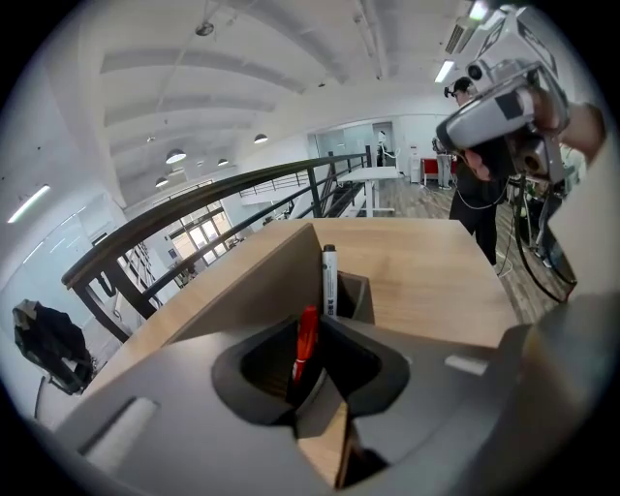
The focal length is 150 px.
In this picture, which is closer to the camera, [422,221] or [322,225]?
[422,221]

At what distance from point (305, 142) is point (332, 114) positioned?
115.0cm

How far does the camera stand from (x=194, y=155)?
3.34m

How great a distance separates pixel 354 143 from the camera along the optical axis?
14.724 ft

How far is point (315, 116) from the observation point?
126.79 inches

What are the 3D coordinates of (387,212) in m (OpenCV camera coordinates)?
(1.010, -0.464, 1.772)

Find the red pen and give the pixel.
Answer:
(306, 339)

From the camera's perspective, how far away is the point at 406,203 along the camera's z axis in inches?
77.67

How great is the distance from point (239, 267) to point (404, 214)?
6.439 ft

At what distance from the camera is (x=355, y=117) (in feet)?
9.81

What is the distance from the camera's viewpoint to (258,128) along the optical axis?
3.73m

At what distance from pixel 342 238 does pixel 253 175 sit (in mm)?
535

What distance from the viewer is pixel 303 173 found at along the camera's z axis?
4.64m

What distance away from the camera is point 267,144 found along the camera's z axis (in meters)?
4.05

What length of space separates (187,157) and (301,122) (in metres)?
3.59

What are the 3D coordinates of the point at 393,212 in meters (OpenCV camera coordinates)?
(1.094, -0.467, 1.763)
